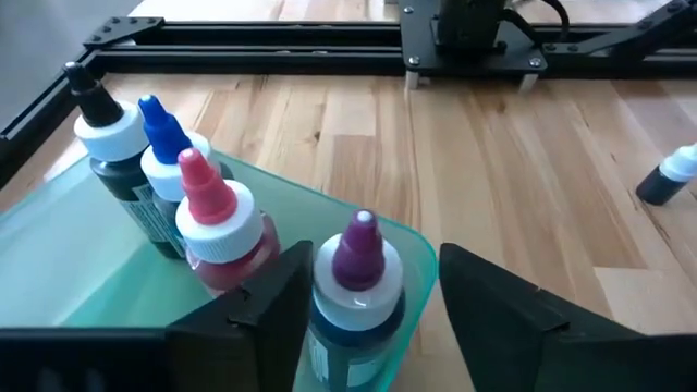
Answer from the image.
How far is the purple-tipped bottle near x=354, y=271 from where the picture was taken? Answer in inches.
3.7in
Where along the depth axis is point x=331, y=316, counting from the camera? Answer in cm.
10.4cm
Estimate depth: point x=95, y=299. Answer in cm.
20.6cm
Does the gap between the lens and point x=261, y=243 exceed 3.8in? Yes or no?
Yes
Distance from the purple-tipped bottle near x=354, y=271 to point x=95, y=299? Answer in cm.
19.3cm
